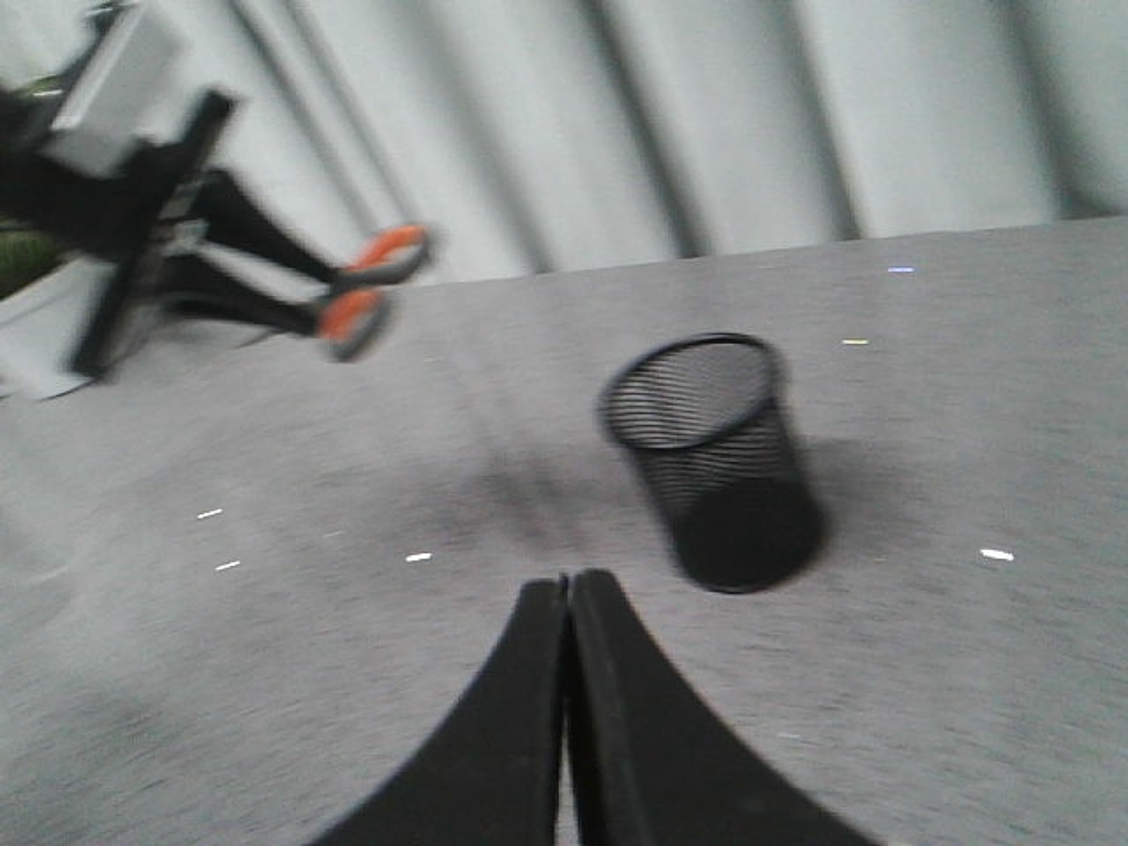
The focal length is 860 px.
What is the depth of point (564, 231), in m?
0.80
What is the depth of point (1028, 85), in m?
0.56
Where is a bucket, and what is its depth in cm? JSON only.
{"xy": [709, 462], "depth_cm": 36.6}
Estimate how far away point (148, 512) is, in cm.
70.9
